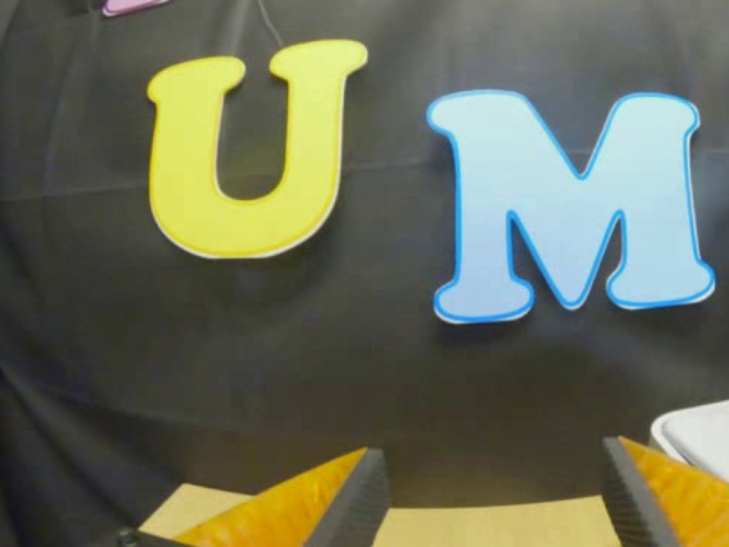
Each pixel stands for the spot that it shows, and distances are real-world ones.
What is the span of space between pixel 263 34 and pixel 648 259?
56.9 cm

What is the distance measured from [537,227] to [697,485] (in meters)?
0.430

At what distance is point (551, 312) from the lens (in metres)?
0.501

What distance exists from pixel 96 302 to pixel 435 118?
57.0 centimetres

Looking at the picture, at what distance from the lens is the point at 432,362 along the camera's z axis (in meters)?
0.540

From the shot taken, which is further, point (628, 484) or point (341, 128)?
point (341, 128)

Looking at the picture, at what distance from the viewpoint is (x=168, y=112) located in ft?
1.840

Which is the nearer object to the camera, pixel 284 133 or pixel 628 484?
pixel 628 484

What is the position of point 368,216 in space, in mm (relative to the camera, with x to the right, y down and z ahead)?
(3, -72, 527)

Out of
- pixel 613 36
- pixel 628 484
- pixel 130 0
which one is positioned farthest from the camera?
pixel 130 0

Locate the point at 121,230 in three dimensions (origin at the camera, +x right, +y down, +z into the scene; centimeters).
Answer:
(-35.2, -6.0, 60.5)

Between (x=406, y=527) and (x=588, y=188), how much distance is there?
55.7 cm

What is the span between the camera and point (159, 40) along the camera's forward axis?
0.558 meters

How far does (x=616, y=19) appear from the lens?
1.393ft

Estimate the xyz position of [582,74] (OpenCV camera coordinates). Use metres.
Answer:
(0.236, -0.258, 0.445)

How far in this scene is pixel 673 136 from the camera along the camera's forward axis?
43.0 centimetres

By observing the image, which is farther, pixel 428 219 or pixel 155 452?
pixel 155 452

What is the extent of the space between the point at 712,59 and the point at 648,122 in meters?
0.145

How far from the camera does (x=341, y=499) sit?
0.367ft

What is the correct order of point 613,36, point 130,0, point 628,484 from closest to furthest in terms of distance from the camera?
1. point 628,484
2. point 613,36
3. point 130,0

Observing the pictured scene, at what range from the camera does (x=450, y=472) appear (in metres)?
0.568

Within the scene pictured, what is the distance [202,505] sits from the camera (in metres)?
0.644

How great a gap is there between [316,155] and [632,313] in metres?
0.423
